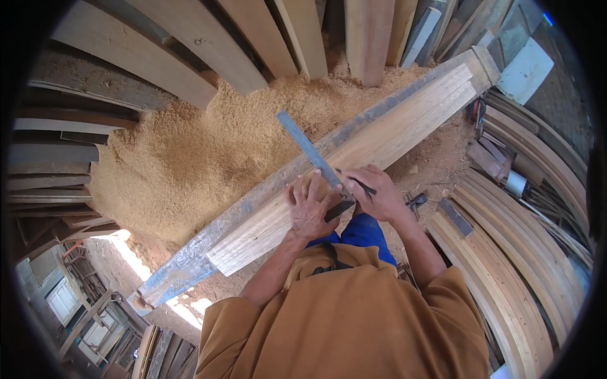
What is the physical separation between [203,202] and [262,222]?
1.353 ft

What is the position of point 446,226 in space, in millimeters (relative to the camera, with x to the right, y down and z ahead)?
(1001, 238, 1085)

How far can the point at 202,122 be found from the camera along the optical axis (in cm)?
71.1

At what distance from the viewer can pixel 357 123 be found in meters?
0.55

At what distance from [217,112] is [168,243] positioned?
1.09 metres

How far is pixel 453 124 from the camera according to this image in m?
1.00

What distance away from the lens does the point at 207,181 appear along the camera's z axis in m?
0.74

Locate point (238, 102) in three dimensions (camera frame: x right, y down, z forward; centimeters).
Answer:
(-26.5, -36.6, 69.7)

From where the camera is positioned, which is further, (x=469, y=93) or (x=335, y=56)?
(x=335, y=56)

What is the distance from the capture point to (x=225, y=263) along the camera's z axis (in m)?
0.57

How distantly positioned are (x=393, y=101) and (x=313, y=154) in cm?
32.2

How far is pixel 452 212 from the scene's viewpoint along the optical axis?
3.567ft

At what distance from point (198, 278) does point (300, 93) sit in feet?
3.14

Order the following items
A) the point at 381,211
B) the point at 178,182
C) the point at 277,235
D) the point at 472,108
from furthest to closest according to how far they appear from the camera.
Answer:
the point at 472,108 > the point at 178,182 > the point at 277,235 > the point at 381,211

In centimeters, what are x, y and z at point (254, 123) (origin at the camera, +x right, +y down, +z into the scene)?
(-21.2, -29.9, 79.3)

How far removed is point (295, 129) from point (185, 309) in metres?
2.56

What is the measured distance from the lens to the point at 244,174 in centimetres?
79.5

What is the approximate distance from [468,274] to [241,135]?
4.985ft

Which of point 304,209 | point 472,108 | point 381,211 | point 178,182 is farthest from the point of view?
point 472,108

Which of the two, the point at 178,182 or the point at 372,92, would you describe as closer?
the point at 178,182

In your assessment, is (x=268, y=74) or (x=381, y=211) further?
(x=268, y=74)

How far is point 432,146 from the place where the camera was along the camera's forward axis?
109.4 centimetres

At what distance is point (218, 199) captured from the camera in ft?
2.59
